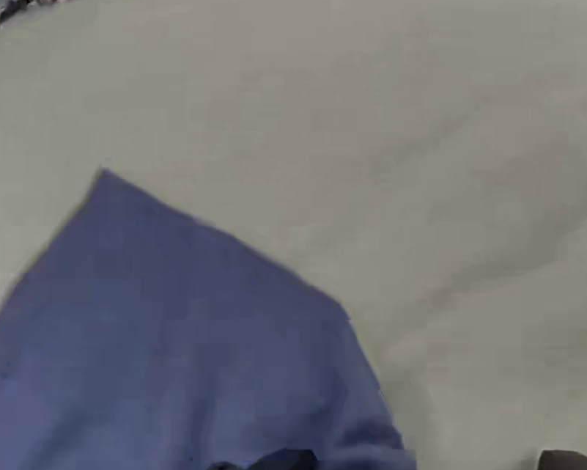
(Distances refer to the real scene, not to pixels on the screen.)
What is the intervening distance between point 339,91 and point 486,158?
88mm

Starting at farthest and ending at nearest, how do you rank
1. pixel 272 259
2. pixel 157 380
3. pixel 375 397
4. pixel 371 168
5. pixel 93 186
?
pixel 93 186 > pixel 371 168 > pixel 272 259 > pixel 157 380 > pixel 375 397

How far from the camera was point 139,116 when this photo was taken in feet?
0.784

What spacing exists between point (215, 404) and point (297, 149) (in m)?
0.115

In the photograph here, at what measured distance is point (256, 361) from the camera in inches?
4.89

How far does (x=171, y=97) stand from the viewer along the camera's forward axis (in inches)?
9.65

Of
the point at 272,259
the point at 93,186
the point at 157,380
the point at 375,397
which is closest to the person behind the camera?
the point at 375,397

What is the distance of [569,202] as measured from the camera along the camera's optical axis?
14.1 centimetres

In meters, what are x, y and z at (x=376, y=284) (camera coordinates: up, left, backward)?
(-0.016, -0.028, -0.137)

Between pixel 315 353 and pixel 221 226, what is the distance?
7.1 cm

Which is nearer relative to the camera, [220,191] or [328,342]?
[328,342]

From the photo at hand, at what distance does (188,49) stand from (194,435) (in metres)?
0.262

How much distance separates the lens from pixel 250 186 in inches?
7.08

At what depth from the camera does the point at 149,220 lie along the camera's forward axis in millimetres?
171

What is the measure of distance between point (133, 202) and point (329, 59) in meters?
0.137

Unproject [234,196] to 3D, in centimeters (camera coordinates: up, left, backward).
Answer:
(1.6, 2.5, -17.8)

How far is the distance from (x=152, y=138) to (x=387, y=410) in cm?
18.4

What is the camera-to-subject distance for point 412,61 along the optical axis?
0.729ft

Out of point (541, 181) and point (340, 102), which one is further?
point (340, 102)

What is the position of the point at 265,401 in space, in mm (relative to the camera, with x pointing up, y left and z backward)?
(-47, 10, -116)

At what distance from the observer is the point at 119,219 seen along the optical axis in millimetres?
176

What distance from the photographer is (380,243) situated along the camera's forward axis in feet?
0.483
